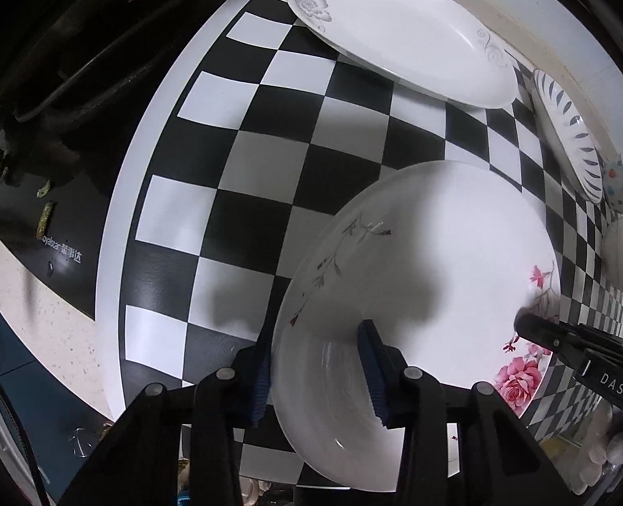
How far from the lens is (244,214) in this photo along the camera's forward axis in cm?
12.6

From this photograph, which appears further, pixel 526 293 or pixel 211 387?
pixel 526 293

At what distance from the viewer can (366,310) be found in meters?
0.122

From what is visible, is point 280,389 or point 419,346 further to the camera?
point 419,346

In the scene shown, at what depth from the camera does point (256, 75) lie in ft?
0.422

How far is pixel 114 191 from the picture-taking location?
4.20 inches

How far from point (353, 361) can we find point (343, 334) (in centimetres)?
1.7

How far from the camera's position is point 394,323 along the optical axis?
0.407 feet

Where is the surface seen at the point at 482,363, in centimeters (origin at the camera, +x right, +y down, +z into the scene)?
(12.1, 7.7, 13.0)

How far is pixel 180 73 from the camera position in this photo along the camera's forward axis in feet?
0.363

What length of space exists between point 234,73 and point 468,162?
6.81 inches

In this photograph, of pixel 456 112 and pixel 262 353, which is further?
pixel 456 112

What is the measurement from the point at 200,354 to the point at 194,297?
0.033 metres

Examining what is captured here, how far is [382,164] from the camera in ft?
0.440

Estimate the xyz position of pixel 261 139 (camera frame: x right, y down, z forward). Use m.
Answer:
(-0.029, -0.065, 0.128)

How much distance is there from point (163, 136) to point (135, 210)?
4.7 cm

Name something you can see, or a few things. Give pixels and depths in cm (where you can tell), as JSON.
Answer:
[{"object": "black stove", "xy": [60, 157]}, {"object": "white dish", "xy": [617, 253]}, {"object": "small patterned bowl", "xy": [615, 185]}, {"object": "black-and-white checkered mat", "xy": [243, 157], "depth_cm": 12.7}, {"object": "grey flower", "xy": [313, 7]}, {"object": "blue-leaf-patterned plate", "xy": [569, 133]}]

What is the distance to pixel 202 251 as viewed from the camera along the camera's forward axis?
12.3cm
